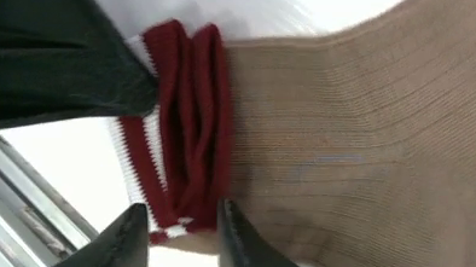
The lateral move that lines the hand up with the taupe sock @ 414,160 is 2.9 inches right.
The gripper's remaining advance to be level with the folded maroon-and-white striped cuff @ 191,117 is 1.6 inches.
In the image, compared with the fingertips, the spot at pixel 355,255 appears lower.
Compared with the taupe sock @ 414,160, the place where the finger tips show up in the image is lower.
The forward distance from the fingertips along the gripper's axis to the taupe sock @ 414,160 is 0.5 inches.
